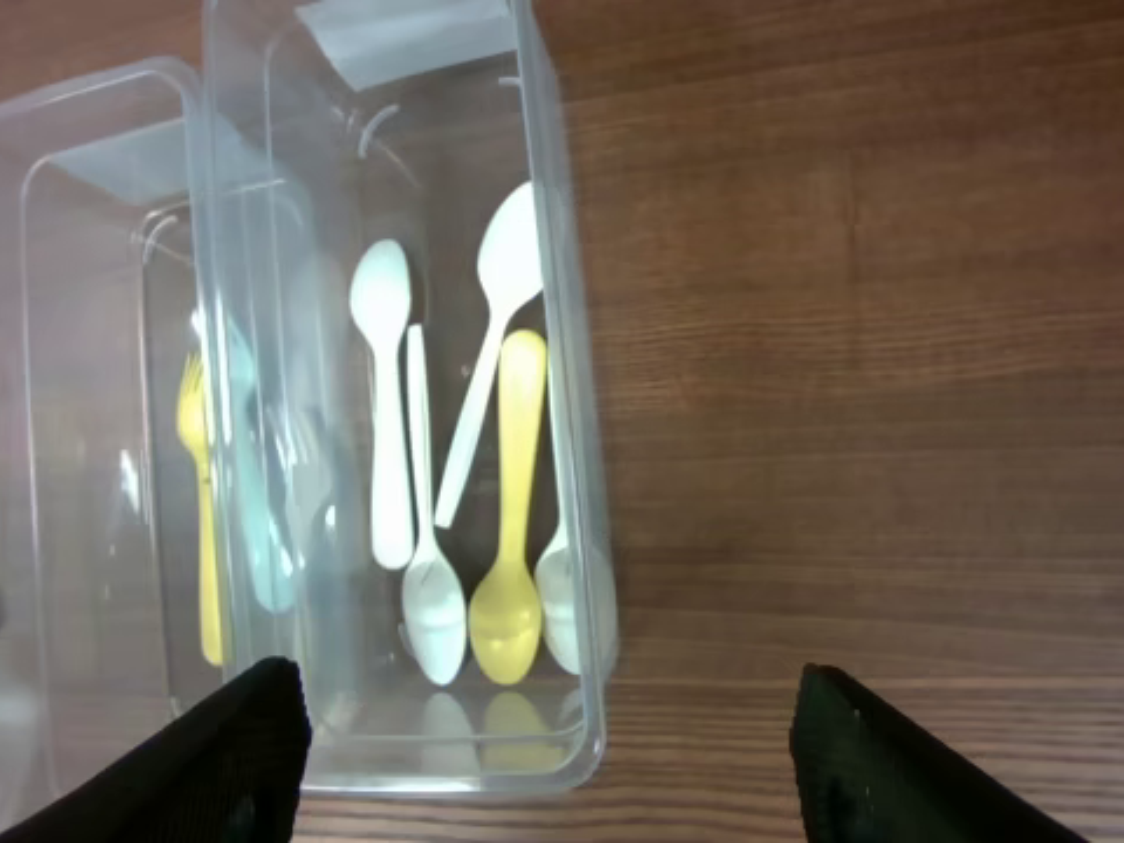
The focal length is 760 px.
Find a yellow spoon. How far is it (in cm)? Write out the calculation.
Location: (504, 619)
Edges: (503, 682), (511, 336)
Size in pixels = sqrt((511 - 503)^2 + (682 - 336)^2) = 346 px
Physical size: about 15.7 cm
Distance = focal length * physical size / size in pixels = 760 * 15.7 / 346 = 34.5 cm
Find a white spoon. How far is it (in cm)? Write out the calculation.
Location: (380, 279)
Edges: (379, 242), (383, 565)
Size in pixels = sqrt((383 - 379)^2 + (565 - 242)^2) = 323 px
Physical size: about 15.8 cm
Distance = focal length * physical size / size in pixels = 760 * 15.8 / 323 = 37.2 cm
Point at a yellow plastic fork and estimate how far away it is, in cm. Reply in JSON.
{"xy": [188, 425], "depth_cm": 40.4}
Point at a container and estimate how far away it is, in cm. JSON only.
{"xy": [172, 207], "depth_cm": 40.8}
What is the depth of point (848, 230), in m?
0.330
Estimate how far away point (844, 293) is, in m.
0.328
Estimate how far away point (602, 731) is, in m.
0.246
